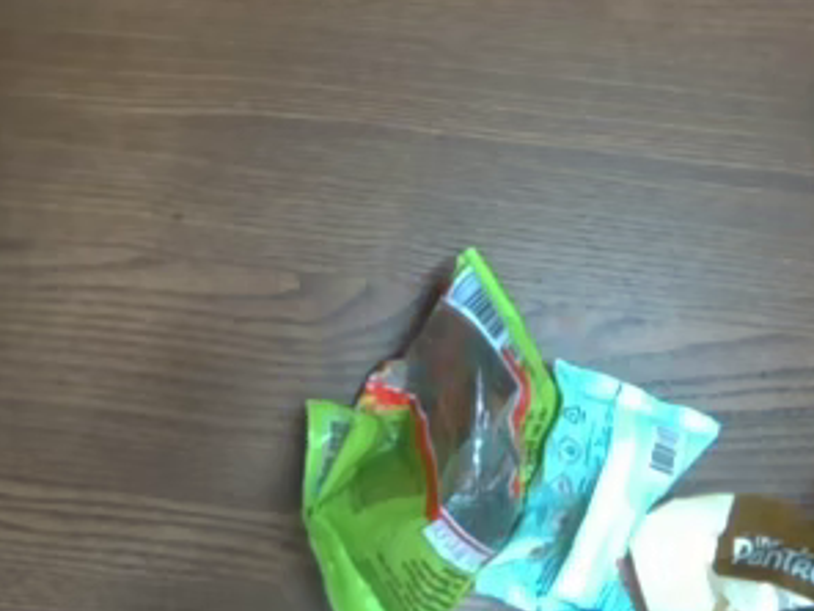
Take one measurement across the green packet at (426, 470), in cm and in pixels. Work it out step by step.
True span ≈ 14.2 cm
Opposite edges: (322, 571), (540, 361)
Span in the image = √((540 - 322)² + (571 - 361)²) = 303 px
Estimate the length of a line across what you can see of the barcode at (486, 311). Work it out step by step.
True span ≈ 3.6 cm
Opposite edges: (455, 281), (508, 333)
Span in the image = √((508 - 455)² + (333 - 281)²) = 74 px
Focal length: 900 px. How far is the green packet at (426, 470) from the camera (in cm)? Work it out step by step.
Depth = focal length × true span / span in the image = 900 × 14.2 / 303 = 42.2 cm
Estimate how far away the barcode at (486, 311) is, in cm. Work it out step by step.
Depth = focal length × true span / span in the image = 900 × 3.6 / 74 = 43.8 cm
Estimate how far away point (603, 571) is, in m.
0.44
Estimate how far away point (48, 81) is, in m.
0.50
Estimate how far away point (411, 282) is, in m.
0.49
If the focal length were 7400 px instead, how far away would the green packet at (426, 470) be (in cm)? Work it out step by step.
Depth = focal length × true span / span in the image = 7400 × 14.2 / 303 = 346.8 cm
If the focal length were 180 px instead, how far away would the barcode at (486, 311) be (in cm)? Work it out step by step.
Depth = focal length × true span / span in the image = 180 × 3.6 / 74 = 8.8 cm
